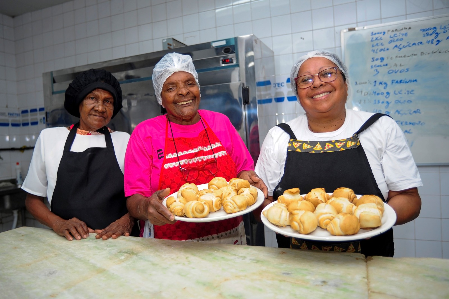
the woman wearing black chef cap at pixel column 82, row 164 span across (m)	0.4
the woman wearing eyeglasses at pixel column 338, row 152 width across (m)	0.6
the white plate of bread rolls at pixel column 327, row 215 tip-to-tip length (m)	0.4
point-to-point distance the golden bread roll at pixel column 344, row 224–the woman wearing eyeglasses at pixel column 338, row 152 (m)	0.5
